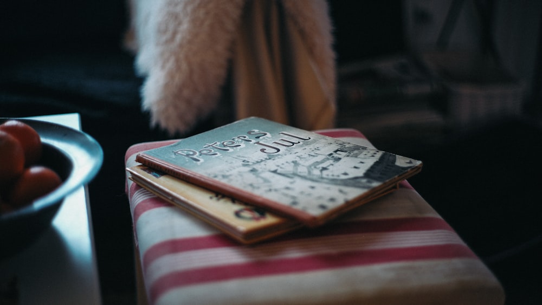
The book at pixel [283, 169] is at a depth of 70.8 centimetres.
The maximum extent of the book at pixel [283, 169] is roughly 30.9 centimetres.
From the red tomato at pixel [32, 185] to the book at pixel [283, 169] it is 25.9 centimetres.
